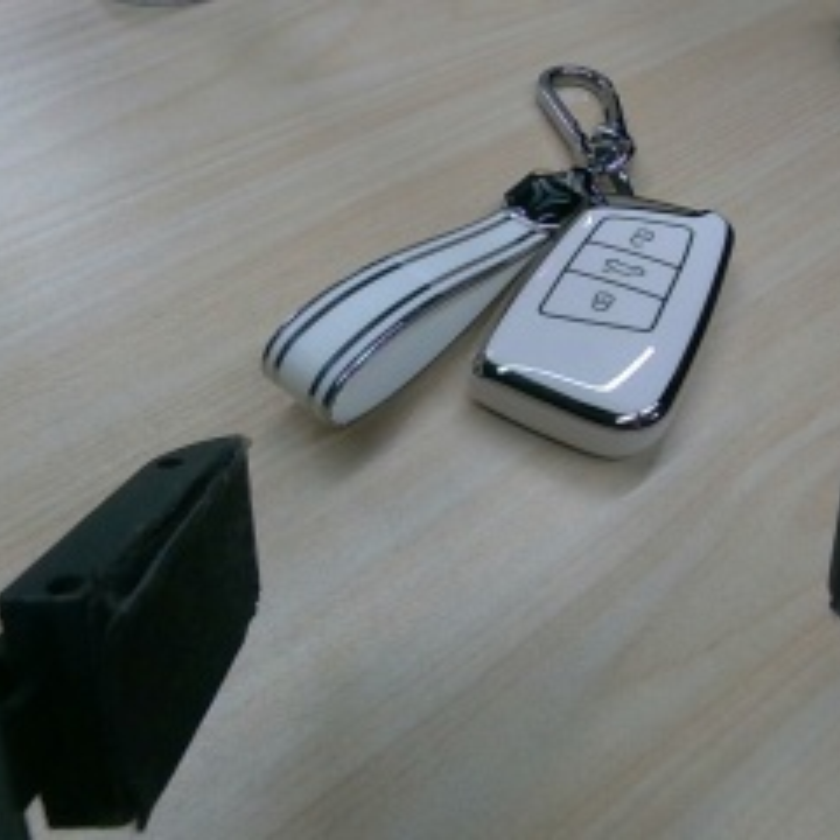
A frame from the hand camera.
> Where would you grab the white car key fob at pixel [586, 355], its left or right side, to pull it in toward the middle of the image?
left
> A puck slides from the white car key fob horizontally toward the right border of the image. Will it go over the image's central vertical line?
no
